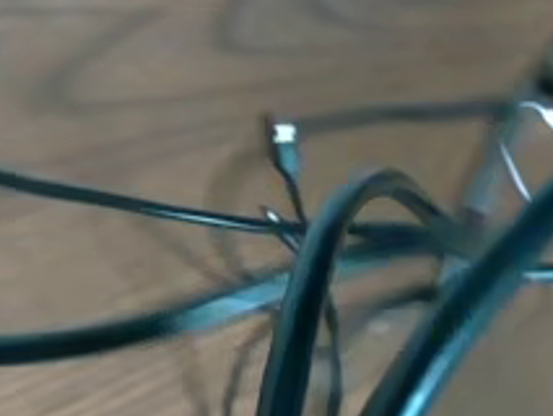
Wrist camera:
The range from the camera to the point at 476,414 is 59 centimeters.
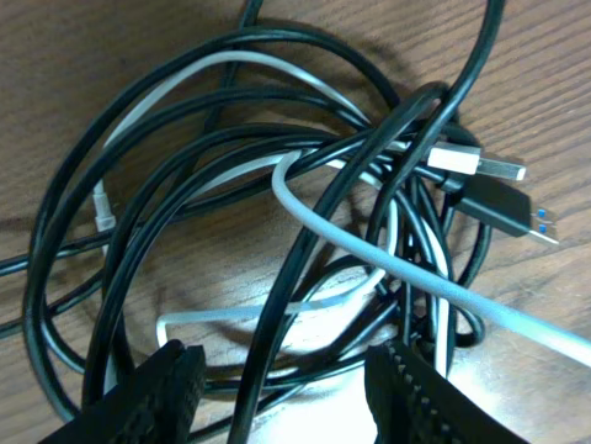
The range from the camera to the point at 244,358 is 15 centimeters.
